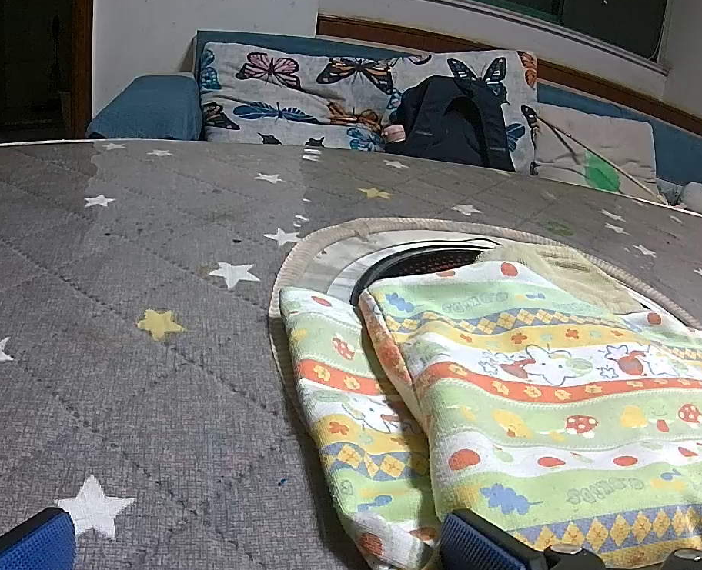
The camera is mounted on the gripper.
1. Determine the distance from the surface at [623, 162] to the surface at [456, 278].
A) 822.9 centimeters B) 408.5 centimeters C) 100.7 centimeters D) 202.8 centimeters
D
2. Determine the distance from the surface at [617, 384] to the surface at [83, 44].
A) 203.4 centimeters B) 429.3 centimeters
A
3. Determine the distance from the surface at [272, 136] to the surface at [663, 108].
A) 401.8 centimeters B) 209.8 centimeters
B
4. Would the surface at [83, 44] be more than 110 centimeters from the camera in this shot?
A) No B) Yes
B
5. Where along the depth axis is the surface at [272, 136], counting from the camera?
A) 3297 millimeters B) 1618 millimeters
B
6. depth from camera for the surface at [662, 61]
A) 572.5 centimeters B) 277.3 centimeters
B
